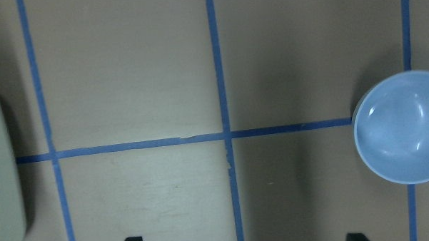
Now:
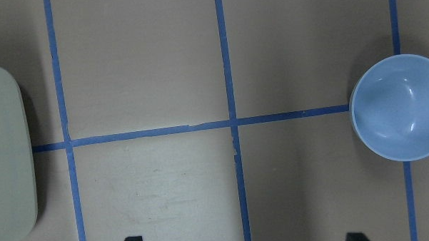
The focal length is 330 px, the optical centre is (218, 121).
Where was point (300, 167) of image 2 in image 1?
[297, 181]
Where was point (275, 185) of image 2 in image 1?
[270, 199]
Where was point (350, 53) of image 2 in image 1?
[355, 62]
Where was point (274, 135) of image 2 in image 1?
[270, 148]
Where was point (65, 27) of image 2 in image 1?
[43, 31]
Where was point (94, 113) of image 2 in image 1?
[79, 124]
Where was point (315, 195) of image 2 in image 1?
[312, 210]
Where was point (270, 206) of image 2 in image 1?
[264, 220]
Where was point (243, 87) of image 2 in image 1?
[238, 98]
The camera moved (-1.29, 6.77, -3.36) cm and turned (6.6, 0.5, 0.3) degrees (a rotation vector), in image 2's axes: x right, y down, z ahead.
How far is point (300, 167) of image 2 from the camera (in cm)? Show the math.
Match in image 1: (297, 181)
Lens distortion: small
Without the rotation = (297, 181) rotated by (-6.6, -0.5, -0.3) degrees = (297, 221)
Disparity in y = 221 - 167 = 54 px
Pixels from centre = 221 - 121 = 100 px
Depth = (focal length · move down - pixels from centre · move ahead) / disparity = (330 · 6.77 - 100 · (-3.36)) / 54 = (2234.1 - (-336)) / 54 = 2570.1 / 54 = 47.6 cm
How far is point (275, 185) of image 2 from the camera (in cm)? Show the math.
Match in image 1: (270, 199)
Lens distortion: small
Without the rotation = (270, 199) rotated by (-6.6, -0.5, -0.3) degrees = (269, 240)
Disparity in y = 240 - 185 = 55 px
Pixels from centre = 240 - 121 = 119 px
Depth = (focal length · move down - pixels from centre · move ahead) / disparity = (330 · 6.77 - 119 · (-3.36)) / 55 = (2234.1 - (-399.84)) / 55 = 2633.94 / 55 = 47.9 cm
